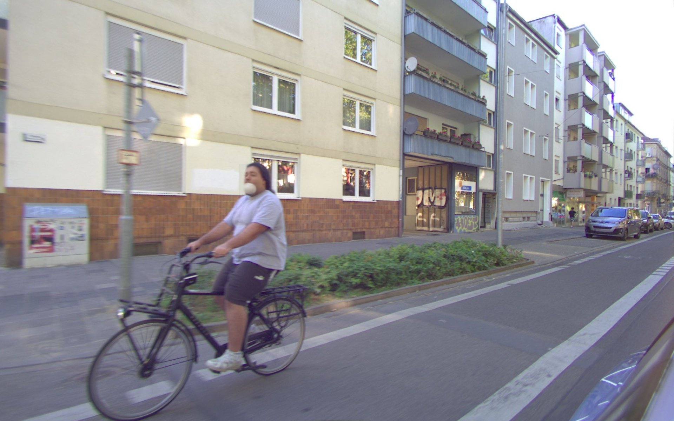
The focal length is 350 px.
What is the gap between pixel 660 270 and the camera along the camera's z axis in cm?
900

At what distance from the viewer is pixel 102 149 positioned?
860 cm

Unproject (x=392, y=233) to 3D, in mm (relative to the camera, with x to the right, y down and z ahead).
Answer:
(2742, 1176, 15878)

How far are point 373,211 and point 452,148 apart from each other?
6339mm

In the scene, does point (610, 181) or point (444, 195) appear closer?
point (444, 195)

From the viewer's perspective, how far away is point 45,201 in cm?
788

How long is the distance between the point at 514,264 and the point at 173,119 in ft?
34.1

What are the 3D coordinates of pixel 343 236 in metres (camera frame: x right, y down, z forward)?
(0.45, 1.16, 13.91)

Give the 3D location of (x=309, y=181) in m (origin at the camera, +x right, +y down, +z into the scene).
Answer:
(-0.85, -0.86, 12.77)

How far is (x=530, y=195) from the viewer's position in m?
26.1

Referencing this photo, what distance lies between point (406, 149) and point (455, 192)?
501 cm

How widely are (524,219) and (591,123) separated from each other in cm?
1448

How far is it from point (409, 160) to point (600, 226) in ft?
38.1

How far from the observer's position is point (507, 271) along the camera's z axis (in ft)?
30.3

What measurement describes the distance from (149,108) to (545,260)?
11.6 meters

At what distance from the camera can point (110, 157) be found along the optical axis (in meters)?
8.77

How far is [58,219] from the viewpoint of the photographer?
7.75m

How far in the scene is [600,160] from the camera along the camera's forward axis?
36.3m

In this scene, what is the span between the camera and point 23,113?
7.61 m

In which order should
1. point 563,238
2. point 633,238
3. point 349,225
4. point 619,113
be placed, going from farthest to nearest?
point 619,113
point 633,238
point 563,238
point 349,225

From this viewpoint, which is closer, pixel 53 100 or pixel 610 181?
pixel 53 100

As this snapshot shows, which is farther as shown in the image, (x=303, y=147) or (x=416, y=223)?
(x=416, y=223)

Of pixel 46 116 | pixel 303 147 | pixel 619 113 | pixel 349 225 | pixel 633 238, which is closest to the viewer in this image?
pixel 46 116
